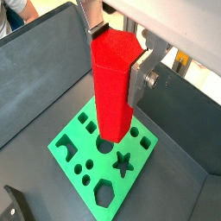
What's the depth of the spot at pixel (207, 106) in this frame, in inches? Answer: 12.7 inches
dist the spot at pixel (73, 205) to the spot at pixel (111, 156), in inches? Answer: 5.6 inches
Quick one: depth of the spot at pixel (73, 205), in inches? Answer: 14.3 inches
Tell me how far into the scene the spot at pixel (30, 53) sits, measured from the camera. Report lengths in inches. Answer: 18.5 inches
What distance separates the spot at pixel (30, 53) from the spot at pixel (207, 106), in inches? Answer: 21.8 inches
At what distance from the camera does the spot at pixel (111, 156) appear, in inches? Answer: 14.5 inches
